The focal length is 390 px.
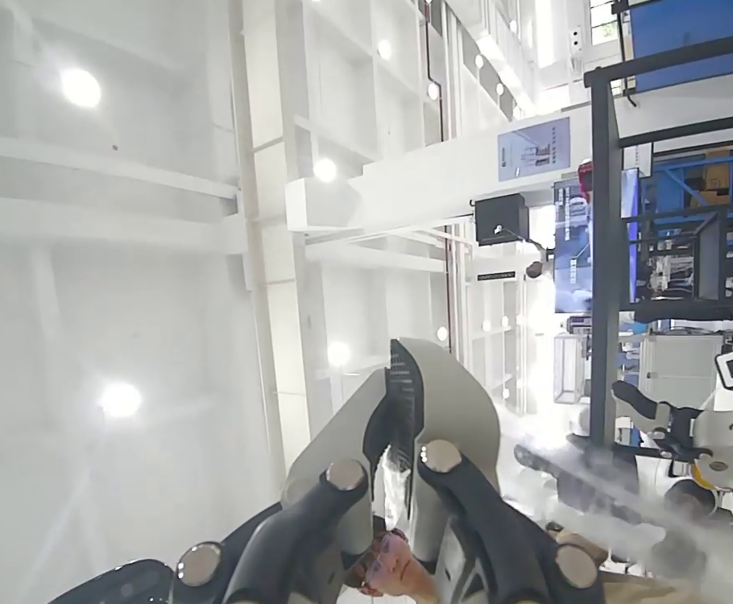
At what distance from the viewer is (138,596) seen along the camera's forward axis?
1.193 feet

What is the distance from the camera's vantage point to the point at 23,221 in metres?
2.783

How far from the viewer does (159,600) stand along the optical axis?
365mm

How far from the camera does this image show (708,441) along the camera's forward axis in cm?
25.2

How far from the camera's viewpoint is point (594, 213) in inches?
26.11

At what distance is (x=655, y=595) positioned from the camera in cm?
54.2
